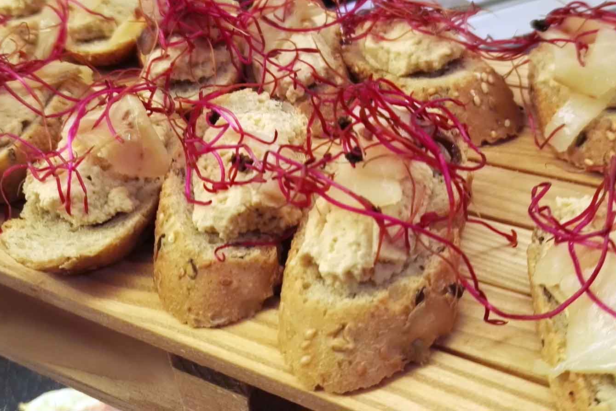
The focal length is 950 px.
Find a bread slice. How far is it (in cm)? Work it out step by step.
Location: (364, 320)
Opposite edges: (278, 342), (462, 293)
Size in the image = √((462 - 278)² + (342 - 293)²) = 190 px
Physical size ≈ 4.8 cm
Distance = focal length · physical size / size in the image = 950 · 4.8 / 190 = 24.0 cm
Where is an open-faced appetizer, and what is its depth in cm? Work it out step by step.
Location: (227, 211)
Opposite edges: (198, 324), (255, 93)
Size in the image = √((255 - 198)² + (324 - 93)²) = 238 px
Physical size ≈ 6.6 cm
Distance = focal length · physical size / size in the image = 950 · 6.6 / 238 = 26.3 cm
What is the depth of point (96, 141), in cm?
27.9
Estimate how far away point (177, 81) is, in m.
0.328
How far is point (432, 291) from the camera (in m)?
0.239
